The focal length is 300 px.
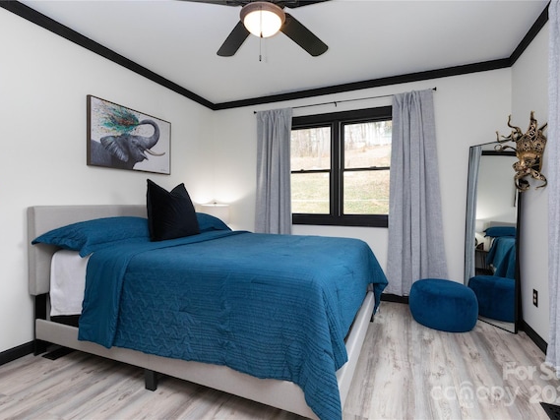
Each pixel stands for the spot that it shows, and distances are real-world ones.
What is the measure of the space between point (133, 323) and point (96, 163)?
1634 mm

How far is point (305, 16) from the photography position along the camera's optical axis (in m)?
2.31

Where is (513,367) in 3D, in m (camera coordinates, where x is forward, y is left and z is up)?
(1.96, -1.58, -1.07)

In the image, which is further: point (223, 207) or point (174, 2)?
point (223, 207)

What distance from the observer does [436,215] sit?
10.2ft

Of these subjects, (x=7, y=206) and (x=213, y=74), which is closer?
(x=7, y=206)

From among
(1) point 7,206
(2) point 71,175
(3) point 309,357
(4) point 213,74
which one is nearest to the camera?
(3) point 309,357

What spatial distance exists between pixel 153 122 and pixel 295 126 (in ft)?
5.58

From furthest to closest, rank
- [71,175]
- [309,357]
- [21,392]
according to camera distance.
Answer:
[71,175], [21,392], [309,357]

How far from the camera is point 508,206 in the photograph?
263 centimetres

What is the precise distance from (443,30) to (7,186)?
3.57 m

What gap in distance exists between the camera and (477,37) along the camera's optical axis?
2561mm

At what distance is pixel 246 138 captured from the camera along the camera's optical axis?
13.6 feet

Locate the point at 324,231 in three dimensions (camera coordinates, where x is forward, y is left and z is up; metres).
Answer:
(3.73, -0.56, -0.27)

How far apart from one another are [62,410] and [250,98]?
365cm

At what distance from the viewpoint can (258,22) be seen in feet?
5.65

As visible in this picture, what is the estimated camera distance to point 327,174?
378 cm

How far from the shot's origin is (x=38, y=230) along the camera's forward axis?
7.25ft

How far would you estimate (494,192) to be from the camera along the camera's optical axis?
2.74 meters

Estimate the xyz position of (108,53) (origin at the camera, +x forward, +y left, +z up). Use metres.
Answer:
(2.84, 1.60, 1.47)

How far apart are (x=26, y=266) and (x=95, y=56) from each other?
188 centimetres

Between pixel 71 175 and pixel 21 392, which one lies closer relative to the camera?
pixel 21 392

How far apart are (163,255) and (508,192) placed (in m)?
2.94
